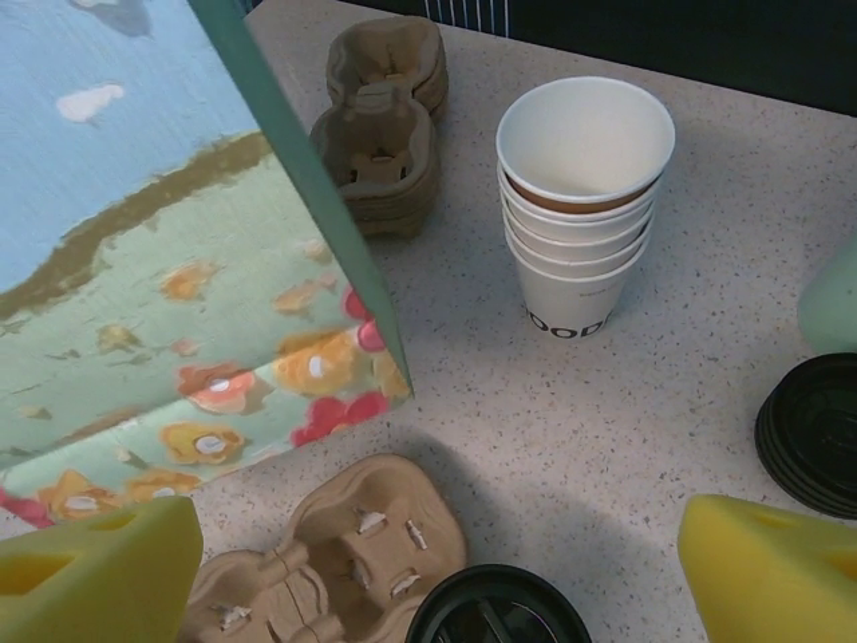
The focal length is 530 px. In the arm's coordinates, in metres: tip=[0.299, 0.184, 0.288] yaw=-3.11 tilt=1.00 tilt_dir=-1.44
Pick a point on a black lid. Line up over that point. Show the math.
Black lid: at (489, 603)
Where the gripper would land: (496, 591)
Error right in the picture ~ -0.003 m
Error up in the picture ~ -0.004 m
Picture right, in the arm's axes = (cos(yaw), sin(yaw)) = (cos(-3.11), sin(-3.11)) = (-1.000, -0.032)
Picture up, in the arm's axes = (-sin(yaw), cos(yaw)) = (0.032, -1.000)
Move = error right * picture right + error up * picture up = -0.003 * (-1.000, -0.032) + (-0.004) * (0.032, -1.000) = (0.003, 0.004) m
Target = tip + move = (0.299, 0.184) + (0.003, 0.004) = (0.302, 0.188) m
Length of the move = sqrt(0.003**2 + 0.004**2) = 0.005 m
Lined up to begin with (within 0.02 m)? 0.005 < 0.02, so yes
